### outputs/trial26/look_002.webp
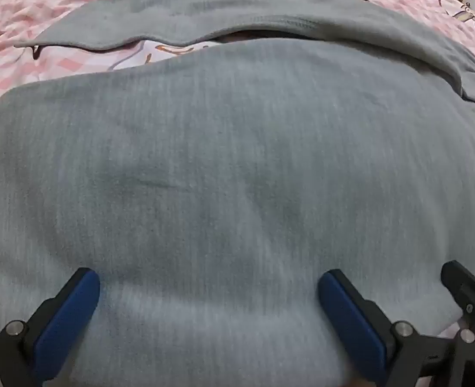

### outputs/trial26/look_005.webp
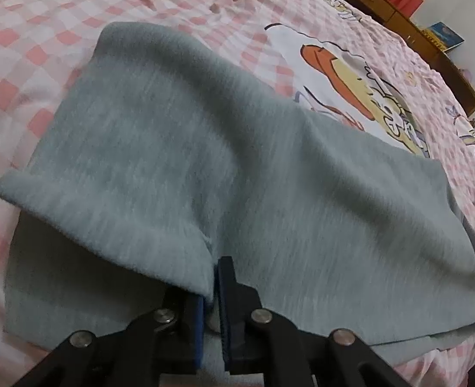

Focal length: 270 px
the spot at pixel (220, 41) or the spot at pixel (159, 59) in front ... The spot at pixel (159, 59).
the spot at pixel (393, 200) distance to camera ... 17.5 centimetres.
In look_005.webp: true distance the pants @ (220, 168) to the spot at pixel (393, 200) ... 13.6 centimetres.
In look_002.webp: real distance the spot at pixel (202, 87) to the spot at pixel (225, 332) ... 9.8 centimetres.
